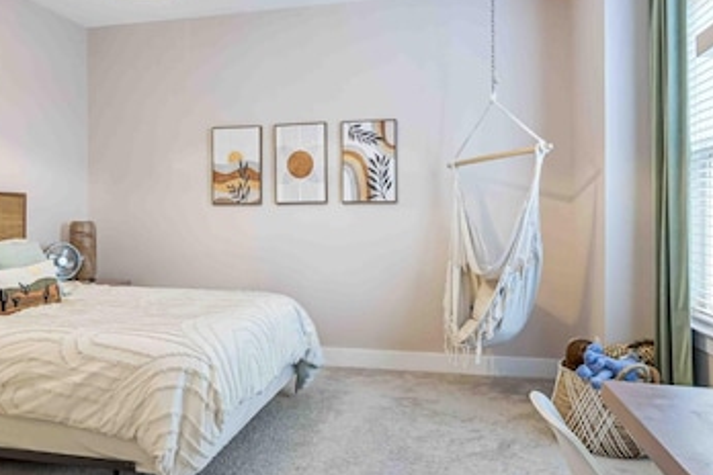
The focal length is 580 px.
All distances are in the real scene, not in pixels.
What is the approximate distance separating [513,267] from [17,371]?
7.96 feet

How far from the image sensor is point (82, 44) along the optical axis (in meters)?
4.41

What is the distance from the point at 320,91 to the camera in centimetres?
418

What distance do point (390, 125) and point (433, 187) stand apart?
525mm

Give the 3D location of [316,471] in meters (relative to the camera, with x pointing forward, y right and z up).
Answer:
(2.49, -0.18, -0.98)

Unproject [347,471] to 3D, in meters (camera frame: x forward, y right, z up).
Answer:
(2.51, -0.05, -0.98)

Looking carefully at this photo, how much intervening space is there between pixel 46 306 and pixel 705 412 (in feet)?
9.32

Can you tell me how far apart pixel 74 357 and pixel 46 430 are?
304mm

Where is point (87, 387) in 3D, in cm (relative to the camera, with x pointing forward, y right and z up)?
(203, -97, -54)

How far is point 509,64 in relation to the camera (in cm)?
400

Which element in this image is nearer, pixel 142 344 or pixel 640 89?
pixel 142 344

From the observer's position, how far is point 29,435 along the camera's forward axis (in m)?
2.10

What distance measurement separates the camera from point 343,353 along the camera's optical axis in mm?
4252

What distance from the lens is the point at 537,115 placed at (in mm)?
3990

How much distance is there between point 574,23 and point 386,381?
102 inches

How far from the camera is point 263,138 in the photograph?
4.26 metres

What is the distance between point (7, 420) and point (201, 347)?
79cm

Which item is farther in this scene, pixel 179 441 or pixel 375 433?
pixel 375 433

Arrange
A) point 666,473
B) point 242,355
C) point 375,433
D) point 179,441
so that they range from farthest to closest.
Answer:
point 375,433 → point 242,355 → point 179,441 → point 666,473

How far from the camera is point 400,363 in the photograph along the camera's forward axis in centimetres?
418

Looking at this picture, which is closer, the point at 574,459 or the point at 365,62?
the point at 574,459

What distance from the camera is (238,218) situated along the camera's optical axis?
4336 millimetres

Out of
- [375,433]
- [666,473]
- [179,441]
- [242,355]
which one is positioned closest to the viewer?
[666,473]
